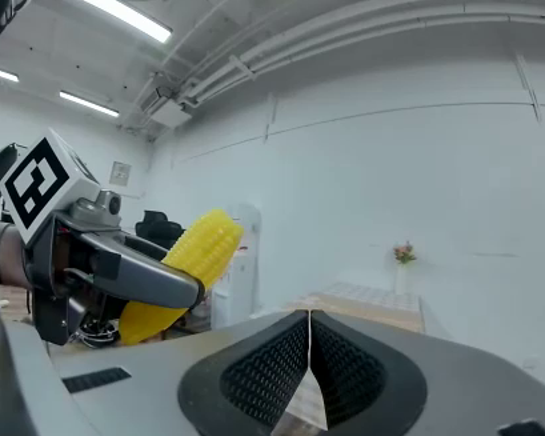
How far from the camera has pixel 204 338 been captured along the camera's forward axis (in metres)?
0.09

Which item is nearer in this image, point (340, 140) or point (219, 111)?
point (340, 140)

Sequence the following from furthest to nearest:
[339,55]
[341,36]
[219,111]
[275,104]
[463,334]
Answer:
[219,111] → [275,104] → [339,55] → [341,36] → [463,334]

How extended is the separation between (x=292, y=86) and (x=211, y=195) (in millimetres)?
1663

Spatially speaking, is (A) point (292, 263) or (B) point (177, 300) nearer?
(B) point (177, 300)

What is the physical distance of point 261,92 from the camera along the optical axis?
2.30m

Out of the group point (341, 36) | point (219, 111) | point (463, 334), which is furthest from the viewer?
point (219, 111)

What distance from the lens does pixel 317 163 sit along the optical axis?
1.63 meters

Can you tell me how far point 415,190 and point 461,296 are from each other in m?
0.76

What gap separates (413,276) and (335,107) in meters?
1.53

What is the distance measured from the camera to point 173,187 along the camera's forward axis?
11.530ft

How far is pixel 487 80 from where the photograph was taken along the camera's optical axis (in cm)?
74.0

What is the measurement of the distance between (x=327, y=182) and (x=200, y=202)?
6.241ft

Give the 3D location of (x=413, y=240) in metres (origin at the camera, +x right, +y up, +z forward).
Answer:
(0.897, -0.158, 1.082)

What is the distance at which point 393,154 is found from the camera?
1.22 meters

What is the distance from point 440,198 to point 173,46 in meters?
3.08

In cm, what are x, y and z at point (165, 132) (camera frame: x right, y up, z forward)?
(-256.3, 193.8, 440.0)

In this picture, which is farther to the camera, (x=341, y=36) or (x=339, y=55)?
(x=339, y=55)

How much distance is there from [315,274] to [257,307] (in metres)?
0.74

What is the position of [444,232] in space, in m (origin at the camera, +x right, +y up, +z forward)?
(1.052, -0.106, 0.957)

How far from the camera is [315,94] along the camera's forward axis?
175.7cm

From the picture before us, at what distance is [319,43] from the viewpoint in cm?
136.8

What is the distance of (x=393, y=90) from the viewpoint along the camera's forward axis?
1.24 meters
